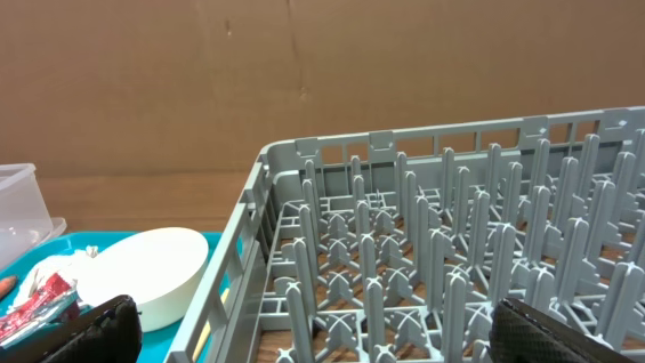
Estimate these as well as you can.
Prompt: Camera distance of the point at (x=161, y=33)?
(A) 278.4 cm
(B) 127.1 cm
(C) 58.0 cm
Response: C

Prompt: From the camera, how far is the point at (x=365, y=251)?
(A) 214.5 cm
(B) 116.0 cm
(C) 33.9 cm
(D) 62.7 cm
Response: C

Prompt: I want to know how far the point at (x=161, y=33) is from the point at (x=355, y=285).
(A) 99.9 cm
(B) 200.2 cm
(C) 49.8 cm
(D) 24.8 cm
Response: C

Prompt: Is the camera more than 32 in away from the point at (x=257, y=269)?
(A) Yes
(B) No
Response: B

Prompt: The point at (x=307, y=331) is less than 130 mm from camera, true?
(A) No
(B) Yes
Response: A

